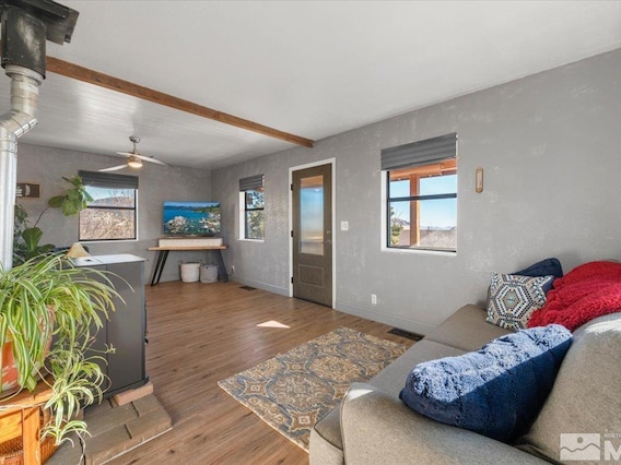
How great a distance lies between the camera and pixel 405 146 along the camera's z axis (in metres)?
3.10

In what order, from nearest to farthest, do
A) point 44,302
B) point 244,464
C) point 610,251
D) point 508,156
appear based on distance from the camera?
point 44,302, point 244,464, point 610,251, point 508,156

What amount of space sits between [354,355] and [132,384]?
168cm

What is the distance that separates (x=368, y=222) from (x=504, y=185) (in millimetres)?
1481

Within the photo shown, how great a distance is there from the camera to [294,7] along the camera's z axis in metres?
1.62

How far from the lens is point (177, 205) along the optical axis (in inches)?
230

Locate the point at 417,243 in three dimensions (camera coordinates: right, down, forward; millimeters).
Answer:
(1248, 134, 3259)

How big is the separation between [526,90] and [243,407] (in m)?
3.26

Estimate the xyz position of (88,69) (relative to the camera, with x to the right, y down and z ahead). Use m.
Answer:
(-1.76, -1.30, 2.35)

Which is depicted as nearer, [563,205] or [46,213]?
[563,205]

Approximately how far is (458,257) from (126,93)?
3.40 metres

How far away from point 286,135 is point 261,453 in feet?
11.3

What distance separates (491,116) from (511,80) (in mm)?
302

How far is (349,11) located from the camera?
164 centimetres

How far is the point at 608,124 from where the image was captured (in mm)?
1947

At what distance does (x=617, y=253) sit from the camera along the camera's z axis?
193 centimetres

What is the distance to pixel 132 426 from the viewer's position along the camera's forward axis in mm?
1676

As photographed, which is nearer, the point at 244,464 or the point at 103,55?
the point at 244,464

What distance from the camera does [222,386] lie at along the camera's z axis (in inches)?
83.5

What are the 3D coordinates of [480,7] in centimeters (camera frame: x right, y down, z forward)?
(97, -128, 158)

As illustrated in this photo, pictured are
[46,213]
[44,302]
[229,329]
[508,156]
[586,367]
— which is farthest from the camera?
[46,213]

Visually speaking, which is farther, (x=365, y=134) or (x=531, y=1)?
(x=365, y=134)

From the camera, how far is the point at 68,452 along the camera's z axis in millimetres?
1518
